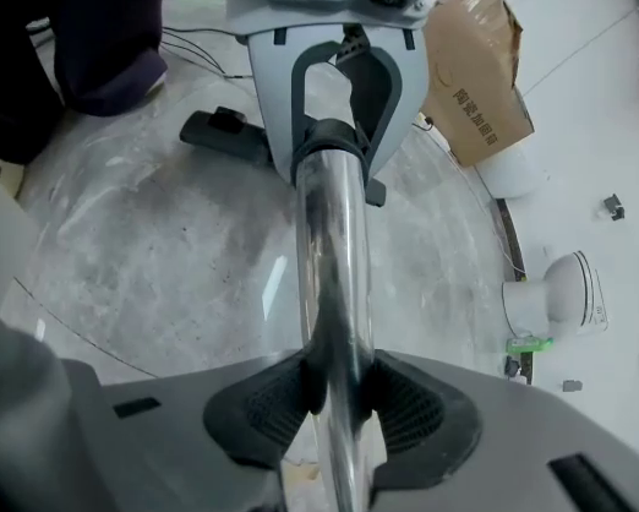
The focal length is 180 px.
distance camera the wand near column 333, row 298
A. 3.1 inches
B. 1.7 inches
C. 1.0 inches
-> A
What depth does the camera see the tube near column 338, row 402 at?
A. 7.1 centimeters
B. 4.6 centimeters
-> A
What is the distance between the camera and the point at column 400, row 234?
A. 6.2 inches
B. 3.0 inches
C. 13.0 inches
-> C
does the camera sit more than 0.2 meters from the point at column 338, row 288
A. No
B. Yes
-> A
